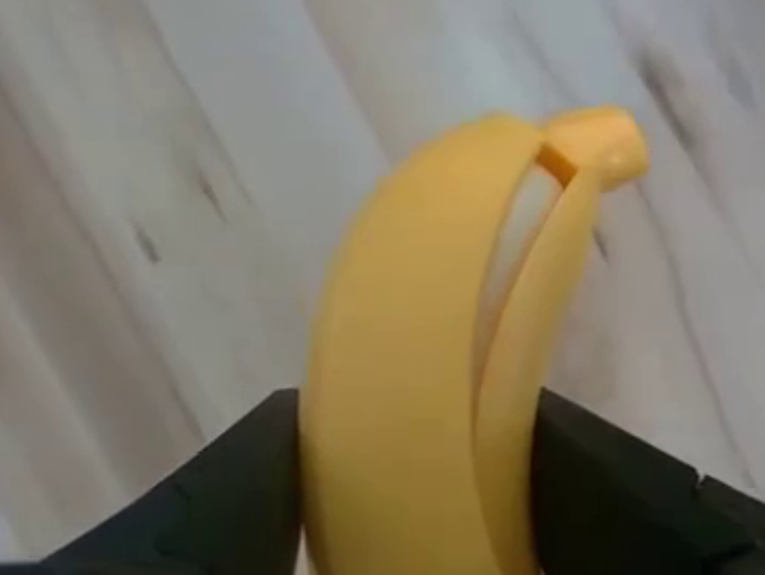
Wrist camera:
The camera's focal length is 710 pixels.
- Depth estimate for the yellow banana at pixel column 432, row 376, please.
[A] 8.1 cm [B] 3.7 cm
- [A]
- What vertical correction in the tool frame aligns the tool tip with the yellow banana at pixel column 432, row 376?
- Up by 1.8 cm
